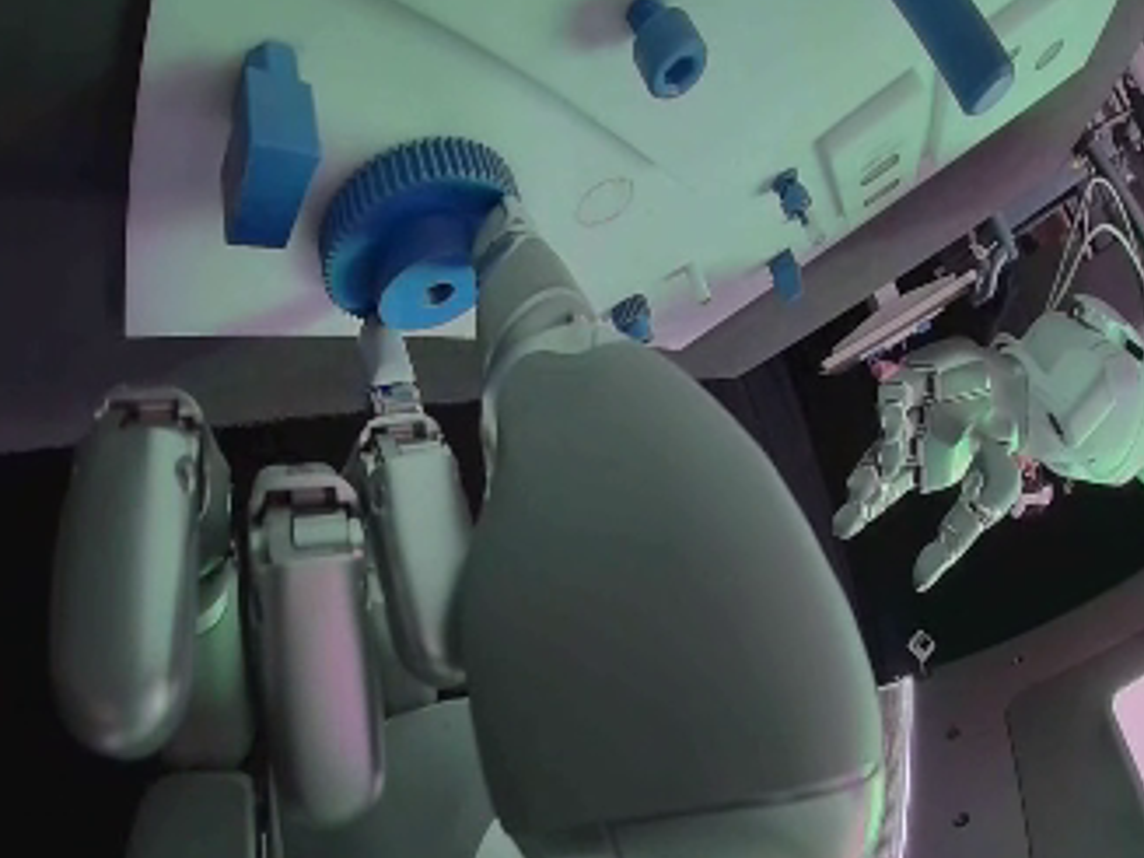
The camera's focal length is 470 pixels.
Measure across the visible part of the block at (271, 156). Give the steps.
Actual size ≈ 3.0 cm
Edges: (257, 245), (289, 52)
Size in pixels = √((289 - 257)² + (245 - 52)²) = 196 px
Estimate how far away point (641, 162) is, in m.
0.148
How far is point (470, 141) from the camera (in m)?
0.116
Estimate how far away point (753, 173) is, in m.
0.177
